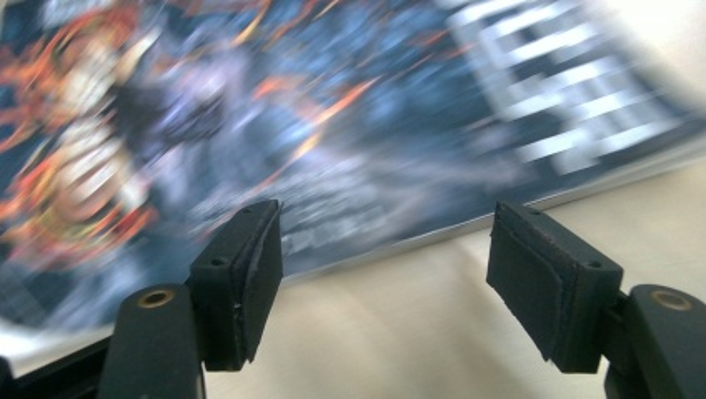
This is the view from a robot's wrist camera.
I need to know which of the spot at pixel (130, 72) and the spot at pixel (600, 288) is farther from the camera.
Given the spot at pixel (130, 72) and the spot at pixel (600, 288), the farther one from the lens is the spot at pixel (130, 72).

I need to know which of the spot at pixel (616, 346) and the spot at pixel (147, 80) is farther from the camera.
Given the spot at pixel (616, 346) and the spot at pixel (147, 80), the farther one from the lens is the spot at pixel (147, 80).

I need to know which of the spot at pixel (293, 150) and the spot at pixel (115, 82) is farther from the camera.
Given the spot at pixel (293, 150) and the spot at pixel (115, 82), the farther one from the lens is the spot at pixel (115, 82).

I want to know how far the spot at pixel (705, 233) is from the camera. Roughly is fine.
From where the picture was taken, the spot at pixel (705, 233) is about 12 centimetres away.

